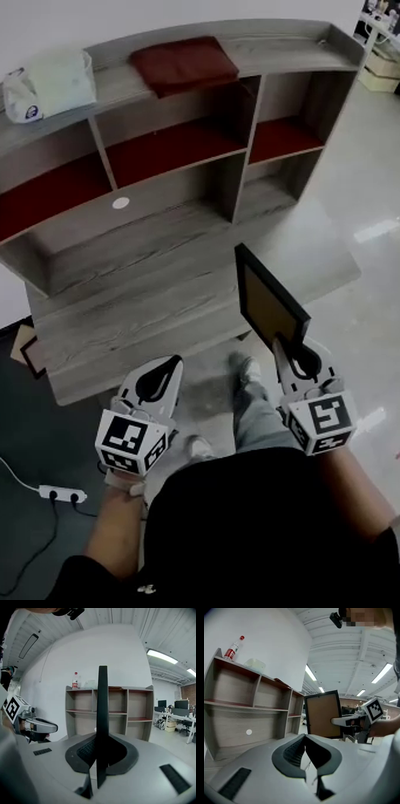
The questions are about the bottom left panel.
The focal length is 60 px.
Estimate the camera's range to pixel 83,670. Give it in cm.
I'd say 67.7 cm.

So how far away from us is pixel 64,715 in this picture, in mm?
I'd estimate 772 mm.

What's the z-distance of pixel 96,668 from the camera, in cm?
Estimated at 63.5 cm.

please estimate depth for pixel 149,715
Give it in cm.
The camera is 45.4 cm from pixel 149,715.

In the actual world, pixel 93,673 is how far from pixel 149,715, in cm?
Looks like 77.2 cm.

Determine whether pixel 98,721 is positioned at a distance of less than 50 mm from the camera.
nope

